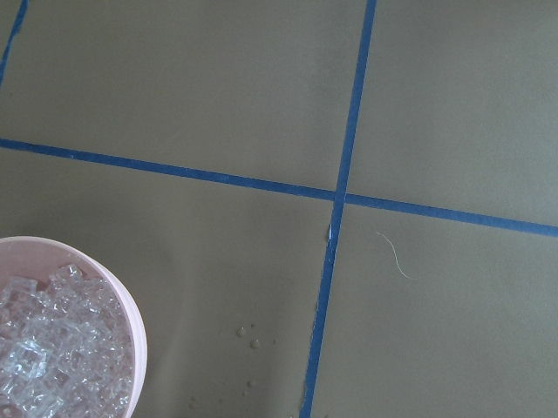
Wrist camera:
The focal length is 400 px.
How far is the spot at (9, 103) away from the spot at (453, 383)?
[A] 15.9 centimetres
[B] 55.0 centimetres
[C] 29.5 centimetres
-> B
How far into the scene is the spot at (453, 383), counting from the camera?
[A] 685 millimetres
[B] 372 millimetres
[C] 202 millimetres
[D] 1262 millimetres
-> B
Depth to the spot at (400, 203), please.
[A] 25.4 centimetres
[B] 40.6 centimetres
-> B
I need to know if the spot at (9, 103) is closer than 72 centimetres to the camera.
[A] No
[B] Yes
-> B
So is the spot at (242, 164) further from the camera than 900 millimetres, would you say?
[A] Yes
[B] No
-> B
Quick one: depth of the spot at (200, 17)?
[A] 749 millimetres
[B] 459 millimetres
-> B
